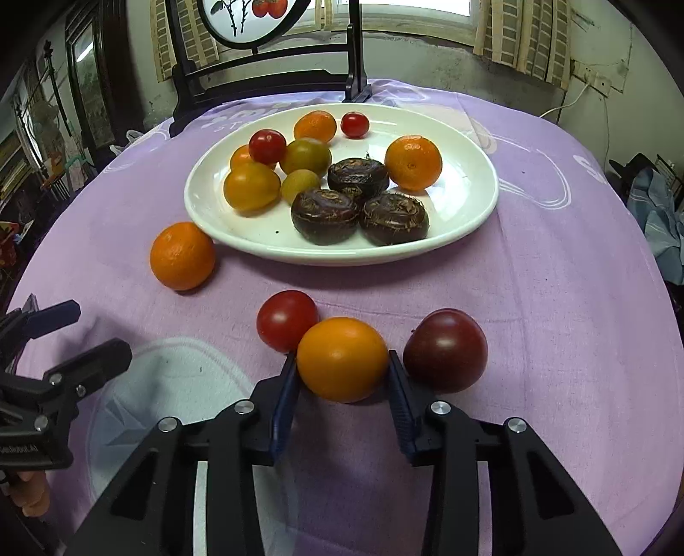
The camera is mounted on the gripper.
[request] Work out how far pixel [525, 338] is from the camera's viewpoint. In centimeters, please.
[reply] 12.6
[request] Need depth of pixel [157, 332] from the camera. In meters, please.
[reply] 0.139
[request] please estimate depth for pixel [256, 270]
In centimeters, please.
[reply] 16.2
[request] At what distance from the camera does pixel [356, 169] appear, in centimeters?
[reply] 16.6
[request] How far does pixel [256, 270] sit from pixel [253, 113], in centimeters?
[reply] 33.1
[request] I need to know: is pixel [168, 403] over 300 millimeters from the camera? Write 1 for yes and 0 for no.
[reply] 0
